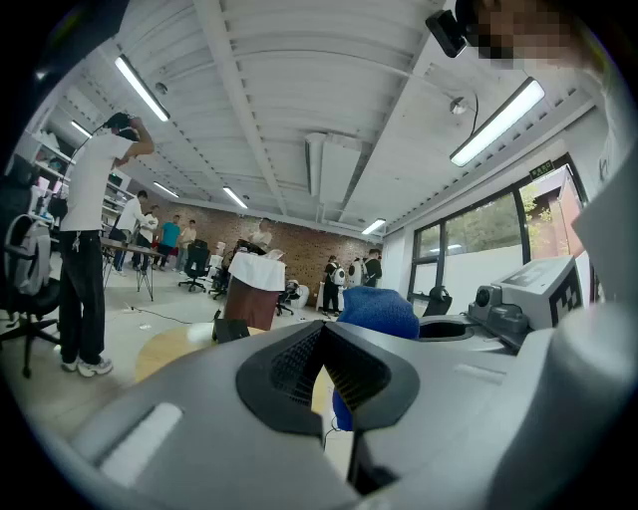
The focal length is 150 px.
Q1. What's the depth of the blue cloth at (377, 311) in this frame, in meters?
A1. 0.12 m

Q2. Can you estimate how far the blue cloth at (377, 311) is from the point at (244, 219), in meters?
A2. 5.66 m

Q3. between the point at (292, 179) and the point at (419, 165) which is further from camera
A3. the point at (292, 179)

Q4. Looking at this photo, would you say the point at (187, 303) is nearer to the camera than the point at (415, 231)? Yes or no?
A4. yes

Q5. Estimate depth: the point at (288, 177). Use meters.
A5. 3.13 m

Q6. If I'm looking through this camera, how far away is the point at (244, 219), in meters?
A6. 4.94 m

